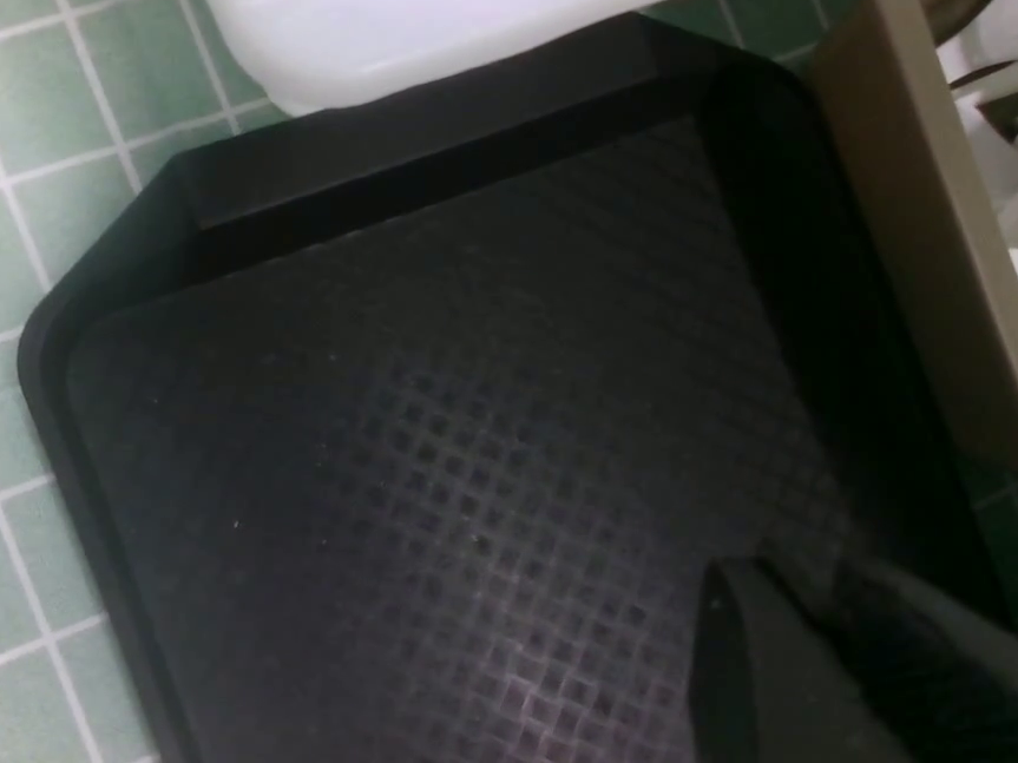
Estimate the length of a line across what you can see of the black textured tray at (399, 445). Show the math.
Actual size ≈ 30.6 cm
Edges: (97, 586), (888, 286)
Size in the image = √((888 - 97)² + (586 - 286)²) = 846 px
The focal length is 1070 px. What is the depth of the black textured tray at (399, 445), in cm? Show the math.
Distance = focal length × actual size / size in the image = 1070 × 30.6 / 846 = 38.7 cm
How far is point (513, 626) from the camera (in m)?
0.377
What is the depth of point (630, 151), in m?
0.403
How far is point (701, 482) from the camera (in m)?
0.398
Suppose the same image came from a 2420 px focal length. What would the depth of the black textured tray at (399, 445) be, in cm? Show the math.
Distance = focal length × actual size / size in the image = 2420 × 30.6 / 846 = 87.5 cm
